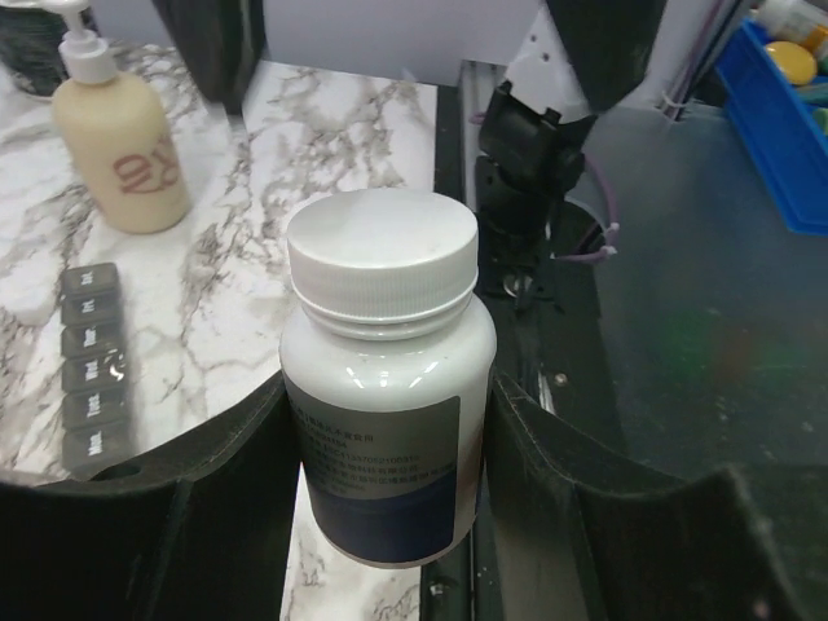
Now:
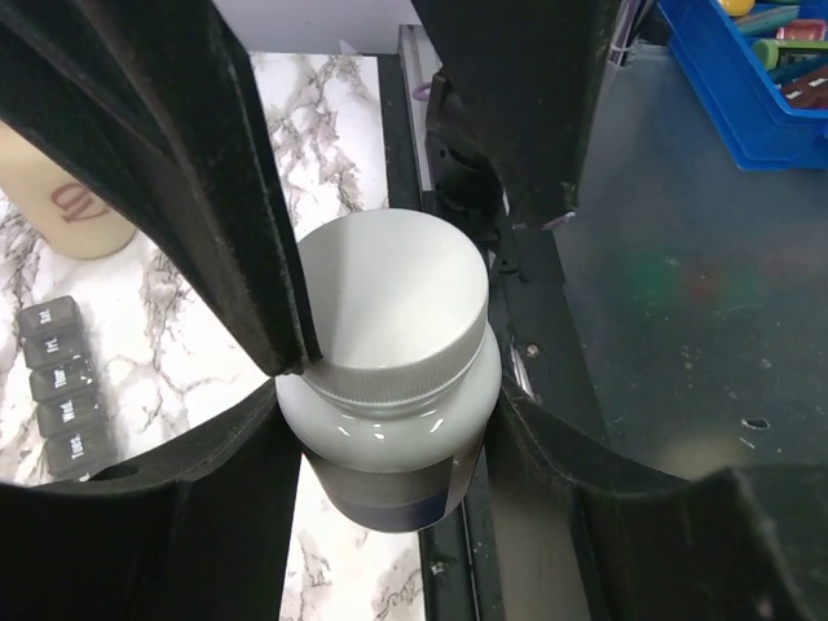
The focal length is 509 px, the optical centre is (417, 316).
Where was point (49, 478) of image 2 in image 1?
[63, 433]
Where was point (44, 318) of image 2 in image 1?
[86, 280]
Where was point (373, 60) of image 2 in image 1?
[433, 88]
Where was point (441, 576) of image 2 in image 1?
[440, 598]
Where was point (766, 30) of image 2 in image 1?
[826, 100]
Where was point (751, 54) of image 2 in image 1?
[809, 120]
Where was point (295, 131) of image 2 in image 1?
[350, 143]
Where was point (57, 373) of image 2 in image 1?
[88, 333]
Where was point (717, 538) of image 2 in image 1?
on the gripper
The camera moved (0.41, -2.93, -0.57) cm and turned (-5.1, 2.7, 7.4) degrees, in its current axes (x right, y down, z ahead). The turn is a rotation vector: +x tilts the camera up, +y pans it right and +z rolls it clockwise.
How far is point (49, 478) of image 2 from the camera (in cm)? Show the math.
Match in image 1: (63, 433)
Lens distortion: small
With the camera's turn undone = (63, 433) rotated by (5.1, -2.7, -7.4) degrees = (50, 436)
Parallax in y = 436 - 478 = -42 px
Pixels from centre = 436 - 316 = 120 px
Depth = (focal length * move down - pixels from centre * move ahead) / parallax = (509 * (-2.93) - 120 * (-0.57)) / (-42) = (-1491.37 - (-68.4)) / (-42) = -1422.97 / (-42) = 33.9 cm
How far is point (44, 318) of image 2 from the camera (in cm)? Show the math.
Match in image 1: (86, 280)
Lens distortion: small
With the camera's turn undone = (86, 280) rotated by (5.1, -2.7, -7.4) degrees = (43, 279)
Parallax in y = 279 - 318 = -39 px
Pixels from centre = 279 - 316 = -37 px
Depth = (focal length * move down - pixels from centre * move ahead) / parallax = (509 * (-2.93) - (-37) * (-0.57)) / (-39) = (-1491.37 - 21.09) / (-39) = -1512.46 / (-39) = 38.8 cm
